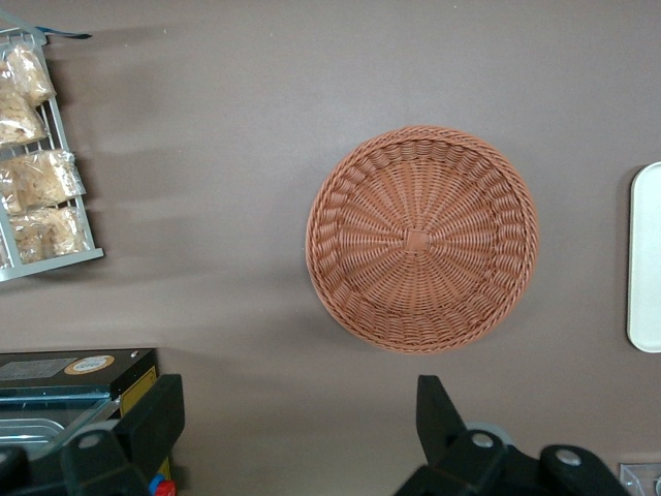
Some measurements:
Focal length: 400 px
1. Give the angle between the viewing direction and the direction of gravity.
9 degrees
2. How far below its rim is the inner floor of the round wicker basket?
4.5 centimetres
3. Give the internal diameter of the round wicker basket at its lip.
27.4 centimetres
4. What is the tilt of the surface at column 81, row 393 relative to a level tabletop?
24 degrees
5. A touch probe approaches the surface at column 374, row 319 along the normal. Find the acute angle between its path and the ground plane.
37 degrees
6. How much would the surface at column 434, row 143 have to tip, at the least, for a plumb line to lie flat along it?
26 degrees
